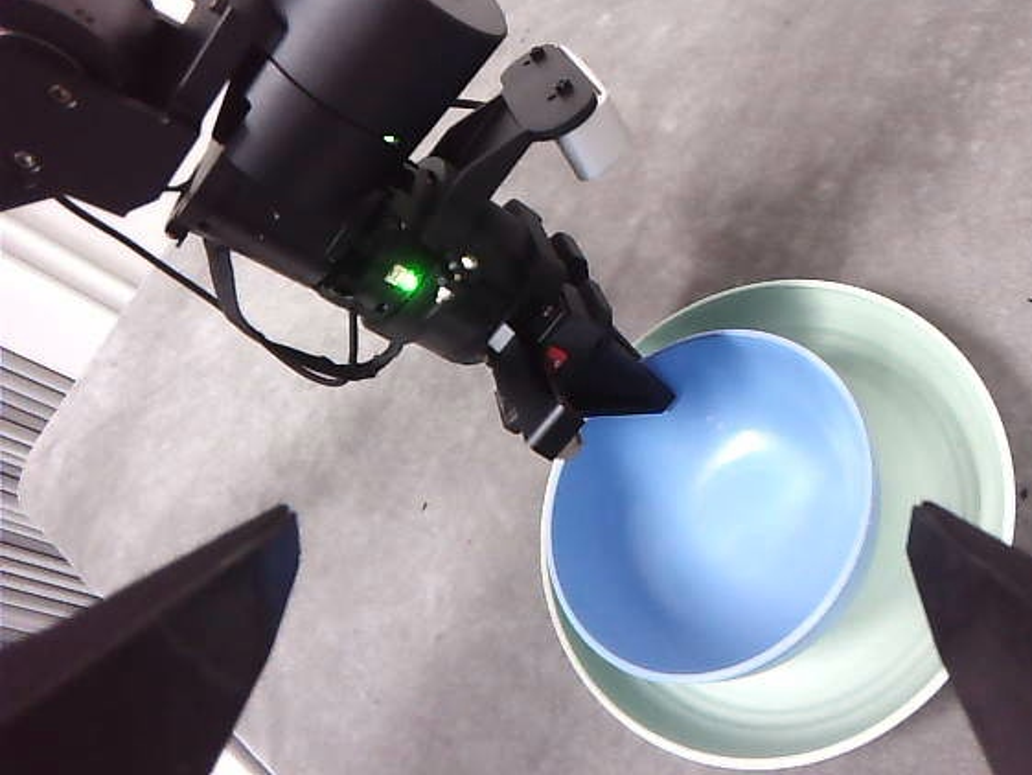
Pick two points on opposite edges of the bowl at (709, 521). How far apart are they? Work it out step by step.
Physical span ~ 13.2 cm
Edge pixels: (615, 666), (811, 354)
Span in pixels = sqrt((811 - 615)**2 + (666 - 354)**2) = 368 px
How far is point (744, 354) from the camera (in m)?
0.329
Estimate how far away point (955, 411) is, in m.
0.321
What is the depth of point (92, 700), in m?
0.081
